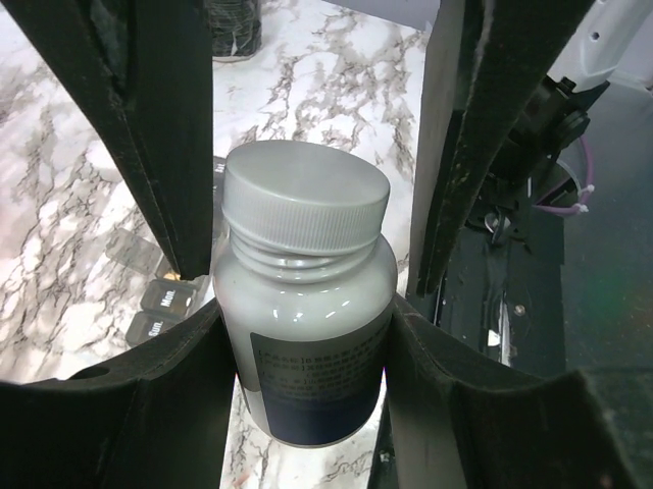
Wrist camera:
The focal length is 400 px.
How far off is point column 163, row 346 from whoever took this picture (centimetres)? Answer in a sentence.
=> Measured from the camera, point column 163, row 346 is 9.2 cm away.
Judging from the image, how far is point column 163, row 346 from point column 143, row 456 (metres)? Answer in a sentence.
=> Taking depth into account, point column 163, row 346 and point column 143, row 456 are 0.027 m apart.
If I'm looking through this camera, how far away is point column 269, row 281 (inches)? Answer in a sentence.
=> From the viewpoint of this photo, point column 269, row 281 is 3.6 in away.
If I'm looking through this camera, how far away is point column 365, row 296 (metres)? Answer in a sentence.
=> Point column 365, row 296 has a depth from the camera of 0.096 m.
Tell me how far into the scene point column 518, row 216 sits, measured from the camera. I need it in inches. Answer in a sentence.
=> In camera coordinates, point column 518, row 216 has a depth of 17.4 in.
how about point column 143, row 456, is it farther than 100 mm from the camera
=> no
